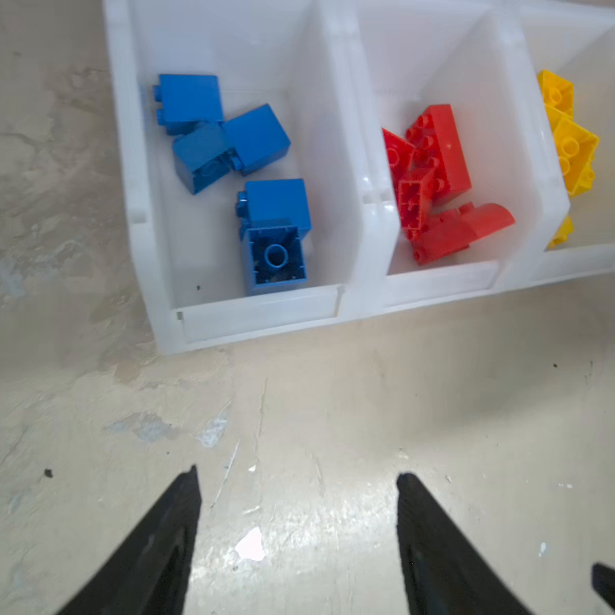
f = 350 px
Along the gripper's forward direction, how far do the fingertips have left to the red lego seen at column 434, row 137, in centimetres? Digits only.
21.7
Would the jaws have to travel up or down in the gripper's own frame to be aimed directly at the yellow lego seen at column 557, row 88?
up
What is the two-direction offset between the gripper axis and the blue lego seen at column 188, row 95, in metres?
left by 0.070; up by 0.097
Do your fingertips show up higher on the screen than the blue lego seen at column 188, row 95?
No.
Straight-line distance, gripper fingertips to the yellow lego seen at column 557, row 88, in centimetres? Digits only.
35.4
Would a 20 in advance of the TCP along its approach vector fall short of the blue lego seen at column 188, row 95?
No.
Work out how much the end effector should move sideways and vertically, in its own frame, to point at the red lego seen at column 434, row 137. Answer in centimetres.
right by 10.4; up by 7.3
